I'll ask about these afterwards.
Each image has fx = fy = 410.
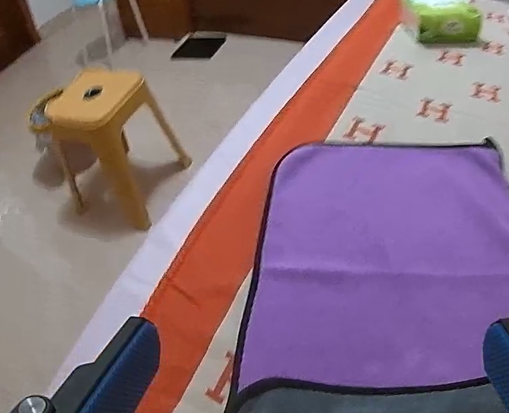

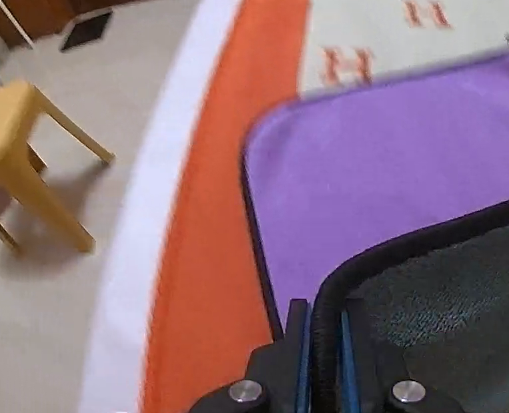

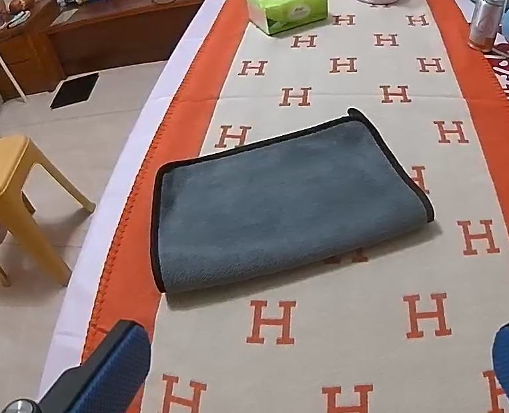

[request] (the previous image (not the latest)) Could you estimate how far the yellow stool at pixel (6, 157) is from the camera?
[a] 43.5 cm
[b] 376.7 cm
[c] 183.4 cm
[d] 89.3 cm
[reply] [d] 89.3 cm
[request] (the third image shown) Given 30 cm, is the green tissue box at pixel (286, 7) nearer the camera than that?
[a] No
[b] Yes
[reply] [a] No
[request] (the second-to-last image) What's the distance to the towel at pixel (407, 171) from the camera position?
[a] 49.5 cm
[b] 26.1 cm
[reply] [b] 26.1 cm
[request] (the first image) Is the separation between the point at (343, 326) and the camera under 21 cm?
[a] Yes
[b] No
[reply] [b] No
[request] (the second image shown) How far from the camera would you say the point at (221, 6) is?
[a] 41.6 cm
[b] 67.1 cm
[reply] [a] 41.6 cm
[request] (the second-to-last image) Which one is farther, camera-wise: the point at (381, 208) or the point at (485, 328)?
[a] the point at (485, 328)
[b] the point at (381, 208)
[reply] [b] the point at (381, 208)
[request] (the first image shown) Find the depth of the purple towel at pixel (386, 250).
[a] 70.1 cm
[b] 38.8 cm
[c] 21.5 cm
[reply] [b] 38.8 cm
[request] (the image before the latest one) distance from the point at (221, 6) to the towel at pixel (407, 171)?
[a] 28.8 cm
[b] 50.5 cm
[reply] [a] 28.8 cm
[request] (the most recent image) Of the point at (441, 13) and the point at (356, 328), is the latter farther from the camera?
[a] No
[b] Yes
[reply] [a] No
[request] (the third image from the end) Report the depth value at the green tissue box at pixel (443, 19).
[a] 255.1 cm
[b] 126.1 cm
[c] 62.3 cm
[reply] [c] 62.3 cm
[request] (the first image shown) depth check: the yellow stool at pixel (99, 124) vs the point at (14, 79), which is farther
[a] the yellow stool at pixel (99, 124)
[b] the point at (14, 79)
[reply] [b] the point at (14, 79)
